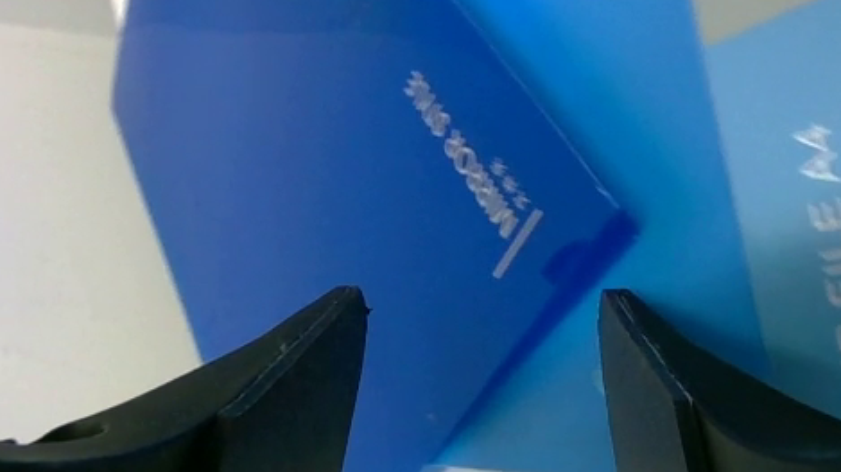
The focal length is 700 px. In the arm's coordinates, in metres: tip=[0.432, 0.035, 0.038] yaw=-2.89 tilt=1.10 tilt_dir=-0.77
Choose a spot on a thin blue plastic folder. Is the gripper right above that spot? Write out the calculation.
Thin blue plastic folder: at (329, 131)
Going straight down, the gripper lands at: (533, 296)
Offset right in the picture ≈ -0.084 m
Offset up in the picture ≈ 0.044 m
Picture right, in the arm's axes = (cos(yaw), sin(yaw)) = (cos(-2.89), sin(-2.89)) = (-0.969, -0.249)
Picture up, in the arm's axes = (-sin(yaw), cos(yaw)) = (0.249, -0.969)
Move = offset right × picture right + offset up × picture up = -0.084 × (-0.969, -0.249) + 0.044 × (0.249, -0.969) = (0.092, -0.022) m
Goal = tip + move = (0.432, 0.035) + (0.092, -0.022) = (0.524, 0.013) m
Distance to move = √(0.092² + (-0.022)²) = 0.095 m
Lined up (within 0.02 m)? 0.095 ≥ 0.02, so no
